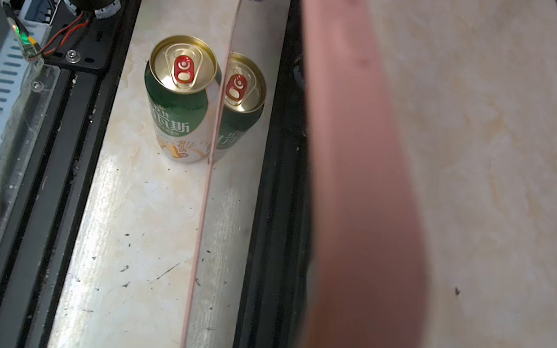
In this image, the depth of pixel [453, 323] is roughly 34.6 cm.
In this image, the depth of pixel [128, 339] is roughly 25.3 cm.
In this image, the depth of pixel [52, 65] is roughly 32.3 cm.
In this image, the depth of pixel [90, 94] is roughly 32.7 cm.
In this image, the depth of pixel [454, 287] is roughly 36.2 cm.
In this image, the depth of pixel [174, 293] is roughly 27.7 cm.
